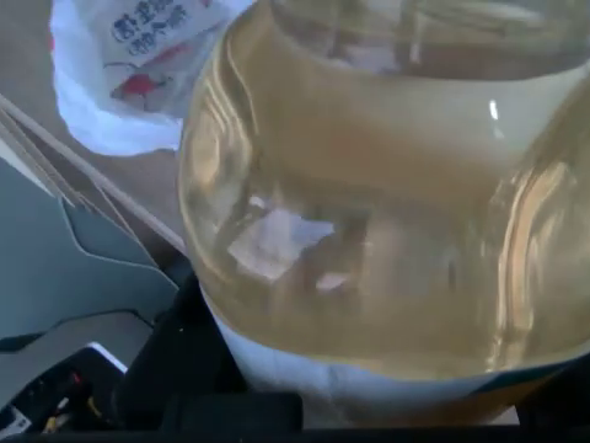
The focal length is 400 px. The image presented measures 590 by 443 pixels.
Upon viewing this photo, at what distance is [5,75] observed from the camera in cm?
56.0

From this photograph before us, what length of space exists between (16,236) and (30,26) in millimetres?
812

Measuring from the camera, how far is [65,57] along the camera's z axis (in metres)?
0.438

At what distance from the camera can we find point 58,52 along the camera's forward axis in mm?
437

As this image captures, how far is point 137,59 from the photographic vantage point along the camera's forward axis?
539 millimetres

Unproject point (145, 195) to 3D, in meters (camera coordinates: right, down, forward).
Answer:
(-0.177, -0.032, 0.490)

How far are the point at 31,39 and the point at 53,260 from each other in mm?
766

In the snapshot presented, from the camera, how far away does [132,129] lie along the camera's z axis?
0.438 meters

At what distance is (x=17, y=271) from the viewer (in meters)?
1.170

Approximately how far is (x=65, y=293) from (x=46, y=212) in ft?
0.924

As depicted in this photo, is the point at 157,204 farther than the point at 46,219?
No

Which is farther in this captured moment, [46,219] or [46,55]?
[46,219]

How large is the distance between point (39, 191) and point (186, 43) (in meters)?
0.975

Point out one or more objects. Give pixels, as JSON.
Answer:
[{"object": "drink bottle", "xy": [430, 196]}]

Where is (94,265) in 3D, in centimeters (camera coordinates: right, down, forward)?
(-57.2, 12.4, 118.6)

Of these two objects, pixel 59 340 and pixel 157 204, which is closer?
pixel 157 204

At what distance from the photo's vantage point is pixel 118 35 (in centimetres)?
51.3

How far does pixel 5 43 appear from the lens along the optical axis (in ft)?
1.924
